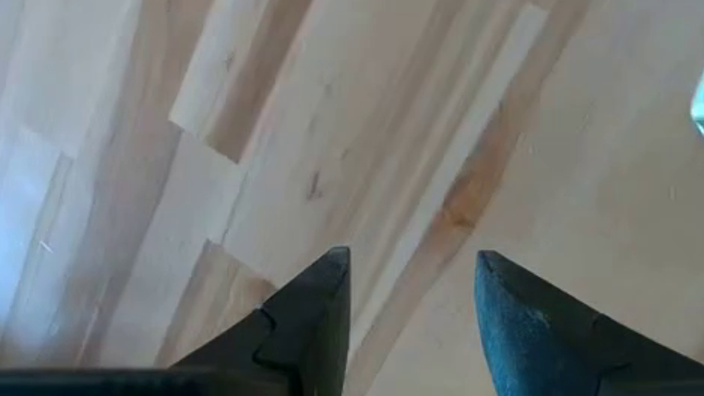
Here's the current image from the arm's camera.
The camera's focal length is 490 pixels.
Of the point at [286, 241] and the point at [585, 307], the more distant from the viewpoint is the point at [286, 241].
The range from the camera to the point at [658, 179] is 0.16 metres.
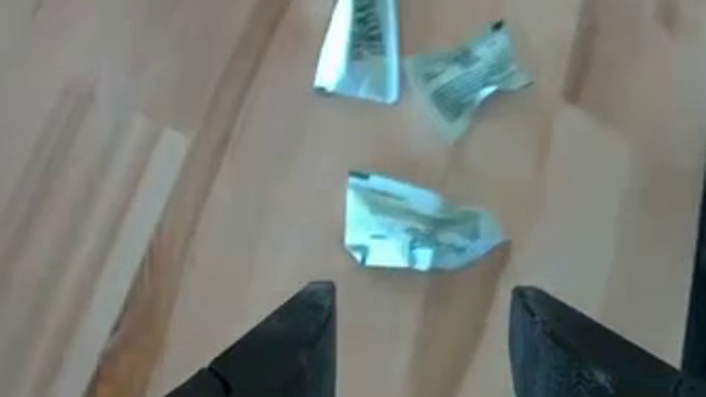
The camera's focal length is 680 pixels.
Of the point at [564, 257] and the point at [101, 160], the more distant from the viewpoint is the point at [564, 257].
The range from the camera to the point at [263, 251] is 0.21 metres.
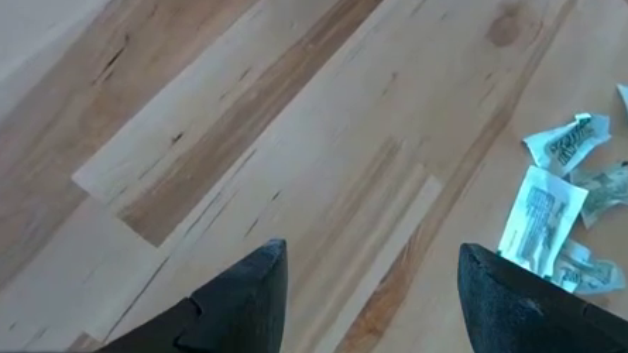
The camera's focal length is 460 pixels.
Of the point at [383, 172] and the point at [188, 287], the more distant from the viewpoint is the point at [383, 172].
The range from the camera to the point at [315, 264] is 0.21 metres.
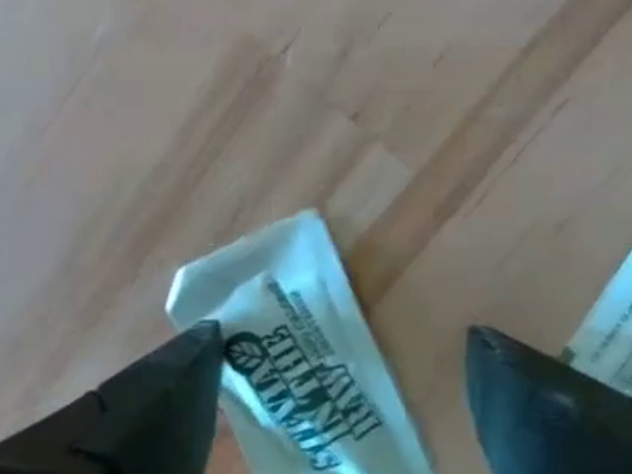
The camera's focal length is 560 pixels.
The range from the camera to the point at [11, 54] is 0.10 metres.
